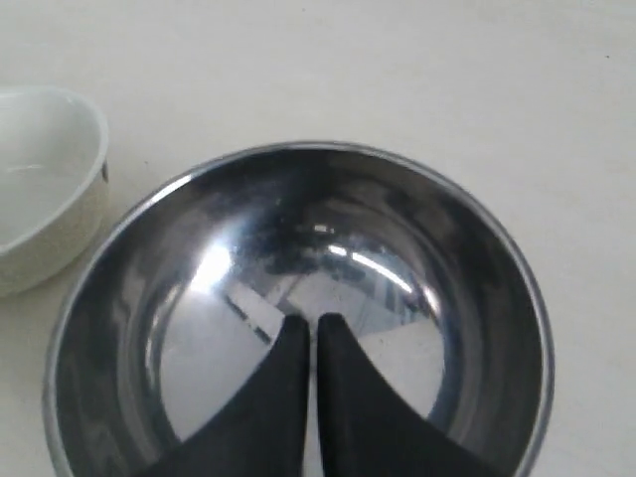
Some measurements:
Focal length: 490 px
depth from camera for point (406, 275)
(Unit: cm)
~21.2 centimeters.

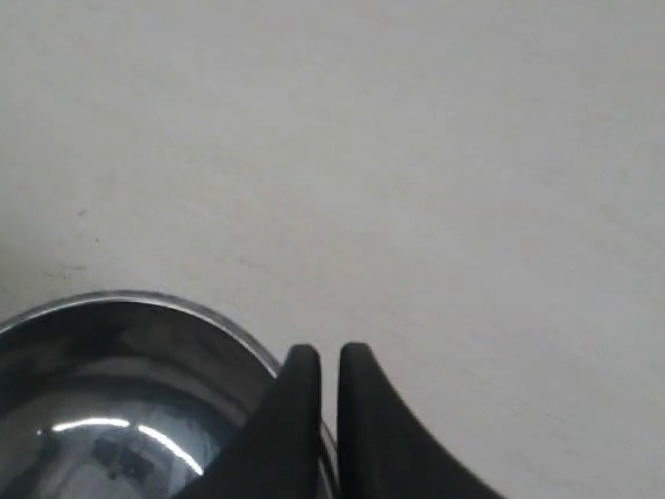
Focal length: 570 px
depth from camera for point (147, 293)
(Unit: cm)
~24.3 centimeters.

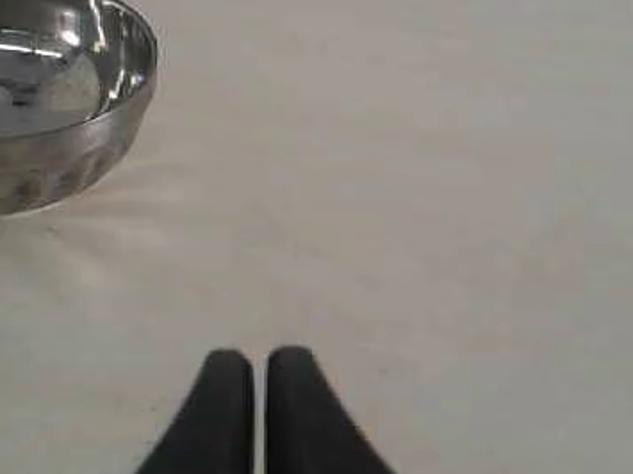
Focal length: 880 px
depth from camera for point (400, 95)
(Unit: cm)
~48.6 centimeters.

